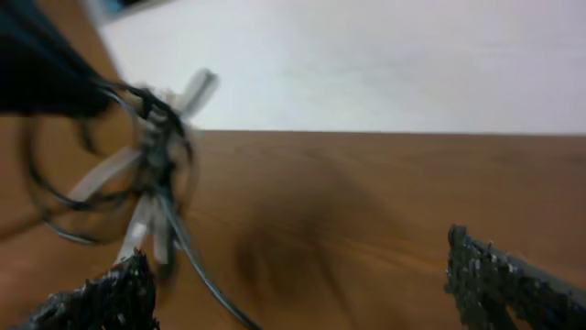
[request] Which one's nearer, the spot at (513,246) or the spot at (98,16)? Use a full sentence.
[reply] Looking at the spot at (513,246) and the spot at (98,16), what sits nearer the lens is the spot at (513,246).
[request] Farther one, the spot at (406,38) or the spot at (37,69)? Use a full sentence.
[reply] For the spot at (406,38) versus the spot at (37,69), the deeper object is the spot at (406,38).
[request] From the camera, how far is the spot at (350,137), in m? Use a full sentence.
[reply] From the viewpoint of this photo, the spot at (350,137) is 0.648 m away.
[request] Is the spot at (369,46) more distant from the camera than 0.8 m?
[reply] No
